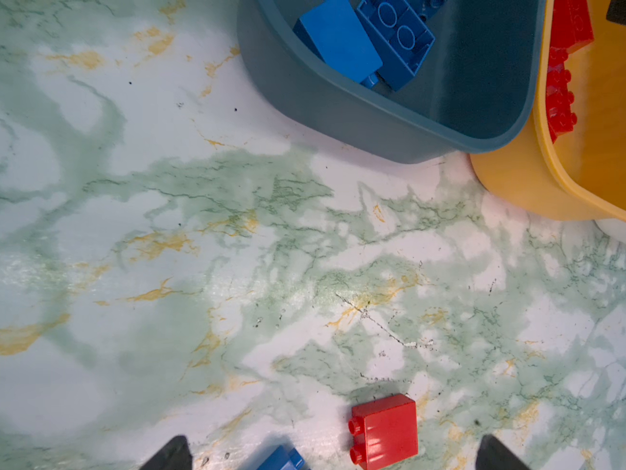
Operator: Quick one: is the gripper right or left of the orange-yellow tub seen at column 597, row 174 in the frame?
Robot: left
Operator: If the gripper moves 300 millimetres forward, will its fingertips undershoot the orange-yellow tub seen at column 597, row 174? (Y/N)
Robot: N
